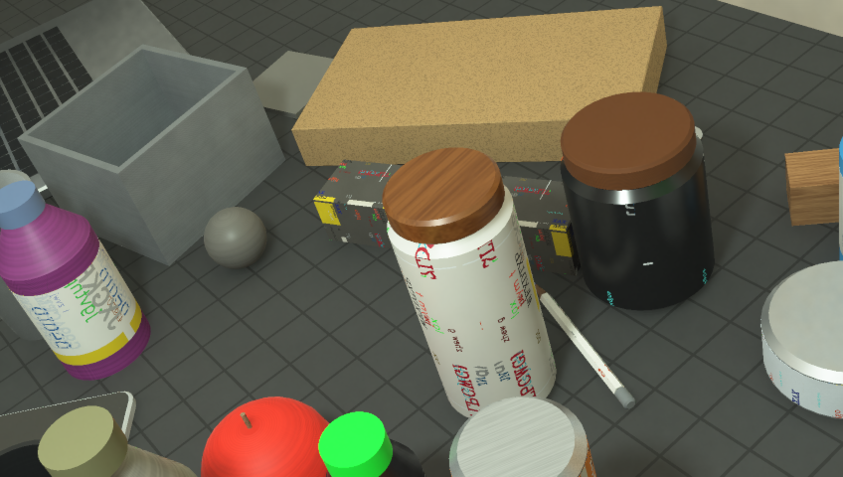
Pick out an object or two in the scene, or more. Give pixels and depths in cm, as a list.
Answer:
- bottle (69, 285): 64.5 cm

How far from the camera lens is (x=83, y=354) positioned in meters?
0.677

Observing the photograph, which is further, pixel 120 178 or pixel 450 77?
pixel 450 77

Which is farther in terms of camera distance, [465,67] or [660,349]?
[465,67]

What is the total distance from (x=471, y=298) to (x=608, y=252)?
0.109m

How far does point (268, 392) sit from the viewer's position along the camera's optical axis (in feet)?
2.114

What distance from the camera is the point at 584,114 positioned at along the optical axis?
591 millimetres

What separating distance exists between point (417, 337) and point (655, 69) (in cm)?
27.6

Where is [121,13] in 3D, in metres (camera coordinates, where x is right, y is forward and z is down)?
(-0.305, 1.083, -0.229)

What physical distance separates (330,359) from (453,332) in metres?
0.142

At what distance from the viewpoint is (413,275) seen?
517 mm

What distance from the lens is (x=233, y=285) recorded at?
0.729 metres

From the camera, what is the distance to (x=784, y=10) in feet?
3.342

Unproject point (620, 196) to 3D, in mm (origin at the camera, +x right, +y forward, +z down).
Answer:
(105, 558, -22)

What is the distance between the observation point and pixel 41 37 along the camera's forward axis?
42.80 inches

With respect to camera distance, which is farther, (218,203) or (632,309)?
(218,203)

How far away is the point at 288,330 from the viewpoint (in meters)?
0.681

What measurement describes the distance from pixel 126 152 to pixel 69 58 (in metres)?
0.233
